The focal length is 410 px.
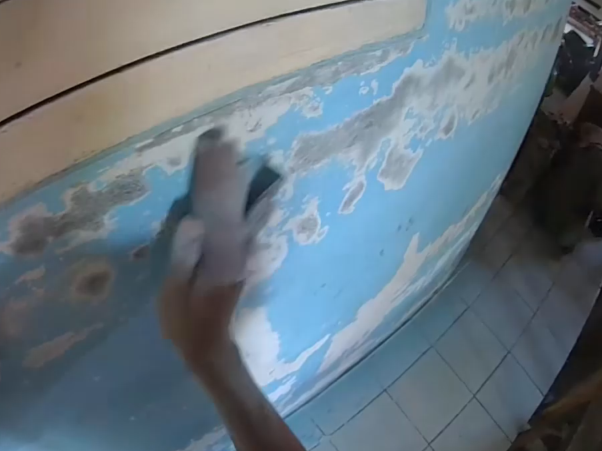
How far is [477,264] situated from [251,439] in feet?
6.19

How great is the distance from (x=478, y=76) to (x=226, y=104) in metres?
0.48

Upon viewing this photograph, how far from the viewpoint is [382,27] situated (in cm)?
34.1

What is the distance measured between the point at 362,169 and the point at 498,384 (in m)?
1.59

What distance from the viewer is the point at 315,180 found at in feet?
1.37

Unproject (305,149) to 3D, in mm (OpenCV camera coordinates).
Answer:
(5, -68, 368)

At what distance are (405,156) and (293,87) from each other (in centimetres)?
28.1

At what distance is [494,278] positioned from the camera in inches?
76.82

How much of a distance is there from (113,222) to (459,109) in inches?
21.29

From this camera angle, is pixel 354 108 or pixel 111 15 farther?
pixel 354 108

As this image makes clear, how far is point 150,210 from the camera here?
0.28 meters

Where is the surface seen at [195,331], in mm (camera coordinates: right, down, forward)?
(-80, 83, 303)

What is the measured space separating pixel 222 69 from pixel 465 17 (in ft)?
1.17

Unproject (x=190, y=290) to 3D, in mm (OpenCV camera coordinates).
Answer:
(-80, 48, 291)

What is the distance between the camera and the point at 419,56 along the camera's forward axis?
412 mm

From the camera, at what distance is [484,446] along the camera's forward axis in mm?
1407

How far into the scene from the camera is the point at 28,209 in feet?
0.68

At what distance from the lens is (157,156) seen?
25.6cm

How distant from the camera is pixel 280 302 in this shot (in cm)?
57.2
